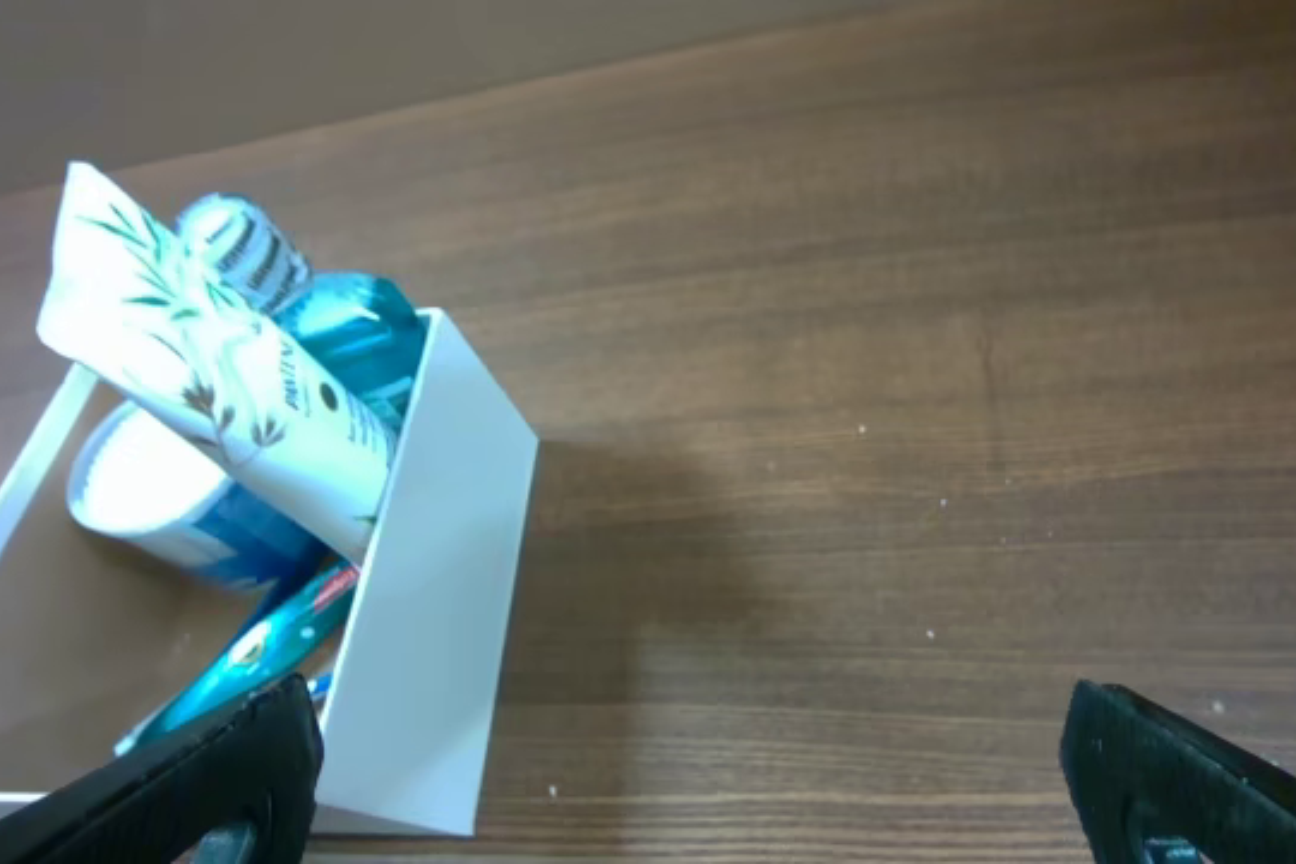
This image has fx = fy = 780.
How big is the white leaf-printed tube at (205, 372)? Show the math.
Physical size ≈ 12.1 cm
Edges: (53, 241), (373, 517)
Size in pixels = √((373 - 53)² + (517 - 241)²) = 423 px
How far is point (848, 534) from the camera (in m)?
0.334
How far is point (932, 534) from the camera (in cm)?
32.6
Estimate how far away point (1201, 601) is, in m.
0.289
